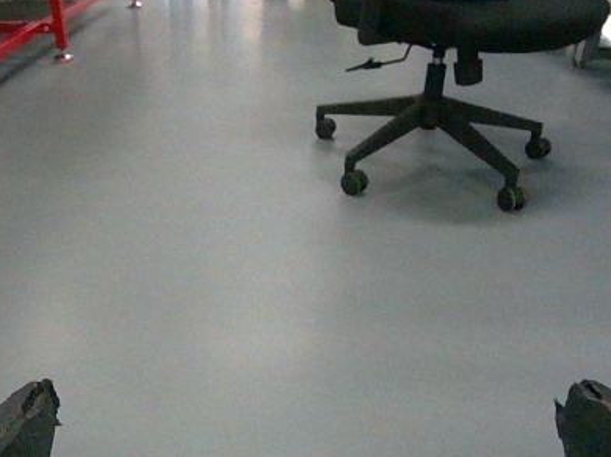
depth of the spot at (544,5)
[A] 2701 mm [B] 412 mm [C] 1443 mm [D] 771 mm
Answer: C
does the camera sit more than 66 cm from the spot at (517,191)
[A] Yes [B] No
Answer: A
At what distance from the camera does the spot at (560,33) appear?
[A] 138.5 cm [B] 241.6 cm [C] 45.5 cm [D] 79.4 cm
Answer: A
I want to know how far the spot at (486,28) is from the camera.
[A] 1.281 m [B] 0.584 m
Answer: A
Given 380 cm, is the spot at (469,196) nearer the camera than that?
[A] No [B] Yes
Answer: B
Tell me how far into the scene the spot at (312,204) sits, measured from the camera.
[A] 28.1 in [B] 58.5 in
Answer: B
